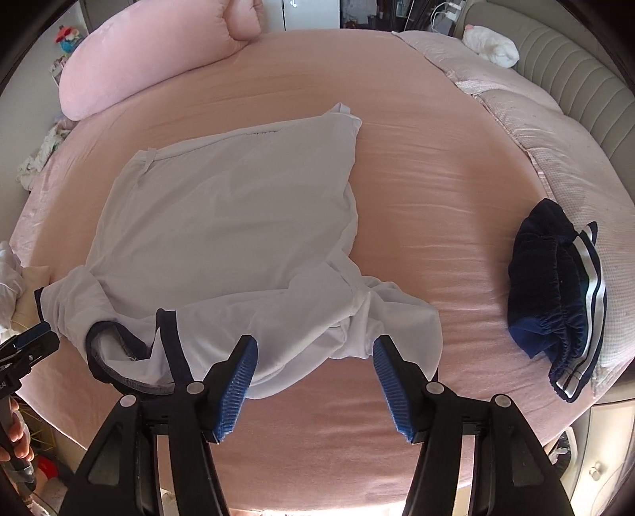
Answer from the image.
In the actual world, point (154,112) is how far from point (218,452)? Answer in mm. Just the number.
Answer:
657
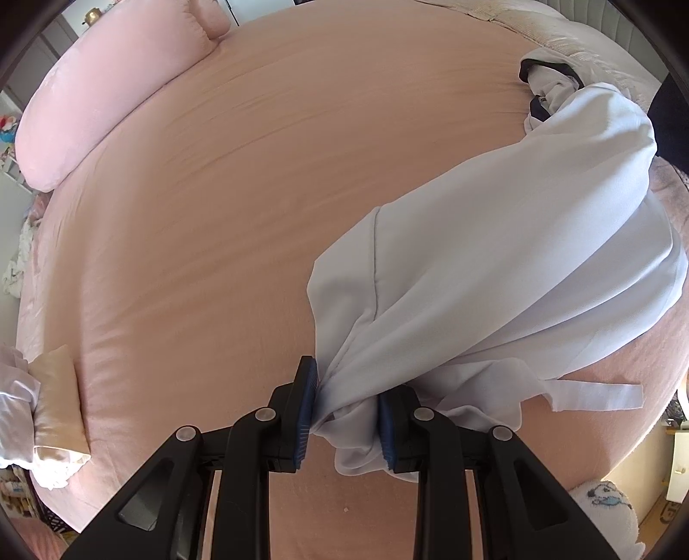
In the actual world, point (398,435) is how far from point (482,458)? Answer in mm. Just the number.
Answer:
27
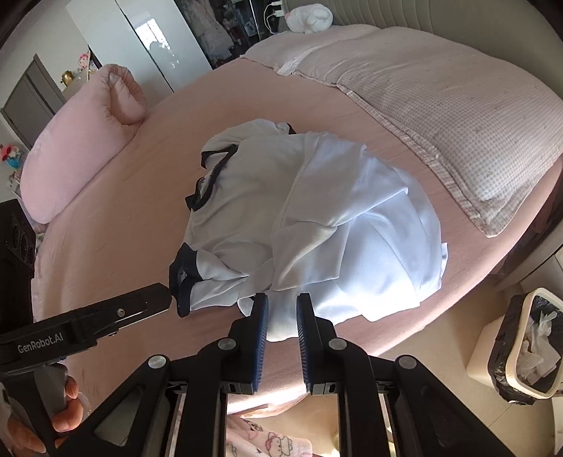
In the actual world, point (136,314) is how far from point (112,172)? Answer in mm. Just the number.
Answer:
817
